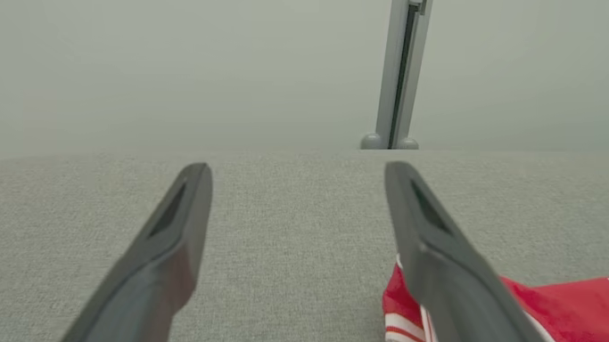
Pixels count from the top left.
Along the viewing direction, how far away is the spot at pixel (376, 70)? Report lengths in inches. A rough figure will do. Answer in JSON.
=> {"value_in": 31}
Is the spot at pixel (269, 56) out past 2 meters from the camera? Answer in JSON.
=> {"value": false}
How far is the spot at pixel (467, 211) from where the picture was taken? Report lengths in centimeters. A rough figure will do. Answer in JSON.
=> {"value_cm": 39}
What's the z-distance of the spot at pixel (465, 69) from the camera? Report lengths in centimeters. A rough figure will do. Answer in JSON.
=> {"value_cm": 78}
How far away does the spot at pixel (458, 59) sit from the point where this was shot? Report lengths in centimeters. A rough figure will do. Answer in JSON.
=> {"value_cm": 77}
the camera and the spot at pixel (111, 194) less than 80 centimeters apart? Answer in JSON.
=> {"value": true}
